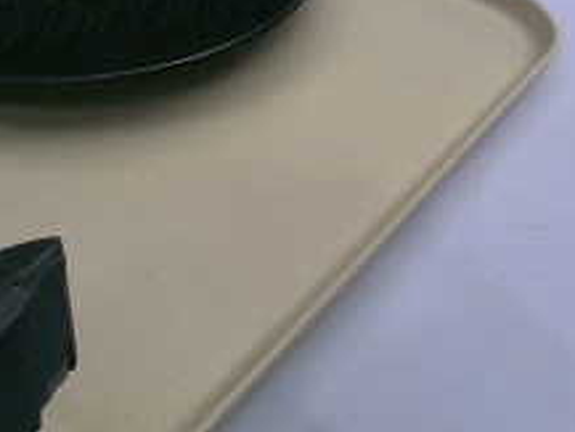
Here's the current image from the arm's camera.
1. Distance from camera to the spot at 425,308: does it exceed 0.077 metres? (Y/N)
Y
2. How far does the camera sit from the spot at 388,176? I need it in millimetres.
Estimated at 201 millimetres.
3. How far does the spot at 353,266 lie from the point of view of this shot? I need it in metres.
The camera is 0.170 metres from the spot at 353,266.
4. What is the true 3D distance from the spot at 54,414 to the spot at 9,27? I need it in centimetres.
Approximately 14.8 centimetres.
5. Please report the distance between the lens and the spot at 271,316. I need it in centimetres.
16.4 centimetres from the camera.
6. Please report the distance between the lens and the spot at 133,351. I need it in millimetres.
Around 155 millimetres.
